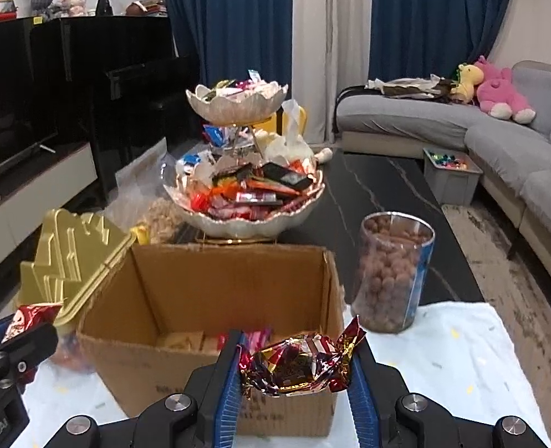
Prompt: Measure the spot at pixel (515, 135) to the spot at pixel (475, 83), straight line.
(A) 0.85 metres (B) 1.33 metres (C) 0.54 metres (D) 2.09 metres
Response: (A) 0.85 metres

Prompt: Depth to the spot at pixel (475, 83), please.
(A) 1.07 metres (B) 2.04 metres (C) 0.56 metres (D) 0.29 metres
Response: (B) 2.04 metres

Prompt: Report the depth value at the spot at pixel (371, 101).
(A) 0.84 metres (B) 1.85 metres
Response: (B) 1.85 metres

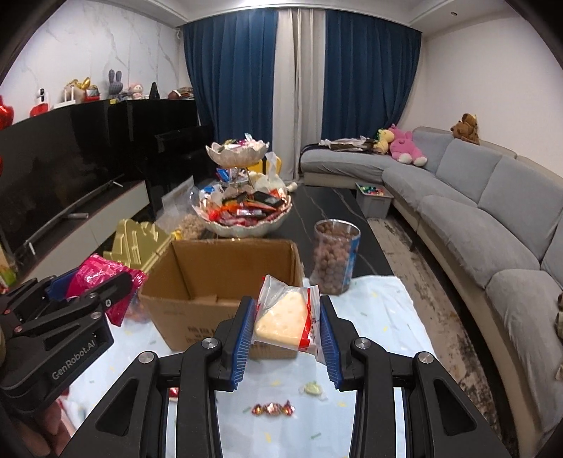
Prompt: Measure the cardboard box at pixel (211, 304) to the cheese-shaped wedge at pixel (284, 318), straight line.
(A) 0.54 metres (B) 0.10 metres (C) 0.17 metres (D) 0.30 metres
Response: (C) 0.17 metres

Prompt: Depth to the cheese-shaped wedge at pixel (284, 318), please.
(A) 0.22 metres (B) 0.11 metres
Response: (B) 0.11 metres

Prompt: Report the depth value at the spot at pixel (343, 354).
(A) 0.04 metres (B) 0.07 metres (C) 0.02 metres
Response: (B) 0.07 metres

